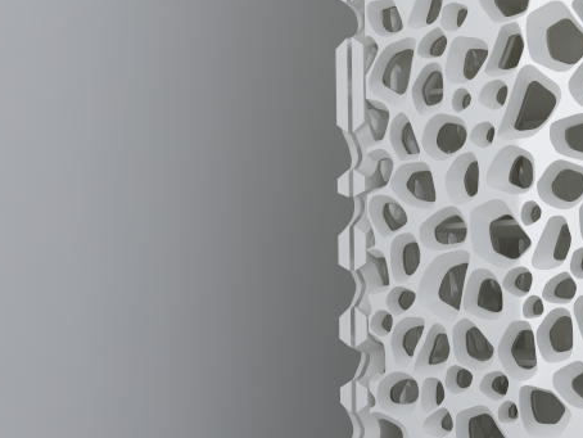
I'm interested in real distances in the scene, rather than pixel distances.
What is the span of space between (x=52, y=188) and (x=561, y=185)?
2.04 meters

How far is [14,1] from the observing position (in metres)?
4.36

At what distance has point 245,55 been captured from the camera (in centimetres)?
542

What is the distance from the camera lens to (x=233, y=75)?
5340mm

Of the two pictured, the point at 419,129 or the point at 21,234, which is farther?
the point at 21,234

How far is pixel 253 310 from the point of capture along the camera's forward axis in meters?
5.36

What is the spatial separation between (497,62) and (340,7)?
2.31 metres

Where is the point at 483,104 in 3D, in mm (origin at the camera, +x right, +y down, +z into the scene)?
(643, -380, 3850)

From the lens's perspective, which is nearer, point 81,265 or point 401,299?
point 401,299

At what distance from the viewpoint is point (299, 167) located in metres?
5.71

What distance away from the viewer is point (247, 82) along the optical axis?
542 centimetres

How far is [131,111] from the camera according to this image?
15.8 feet

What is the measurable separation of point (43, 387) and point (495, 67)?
6.72ft

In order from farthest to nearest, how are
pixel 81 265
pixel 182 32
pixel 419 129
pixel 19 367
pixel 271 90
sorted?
pixel 271 90 > pixel 182 32 > pixel 81 265 > pixel 19 367 > pixel 419 129

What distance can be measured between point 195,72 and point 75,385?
5.02 feet

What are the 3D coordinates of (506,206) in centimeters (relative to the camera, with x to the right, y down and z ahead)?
(71, -4, 379)

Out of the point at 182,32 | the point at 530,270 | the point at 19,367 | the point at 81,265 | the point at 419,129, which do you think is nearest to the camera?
the point at 530,270

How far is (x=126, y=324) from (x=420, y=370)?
4.47 ft

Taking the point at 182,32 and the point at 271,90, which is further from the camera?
the point at 271,90

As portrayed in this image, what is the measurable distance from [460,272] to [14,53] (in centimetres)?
195

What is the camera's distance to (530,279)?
4.71 metres

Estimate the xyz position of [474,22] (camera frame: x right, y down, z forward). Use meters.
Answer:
(0.61, -0.66, 3.89)

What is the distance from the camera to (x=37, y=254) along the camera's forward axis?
436 cm
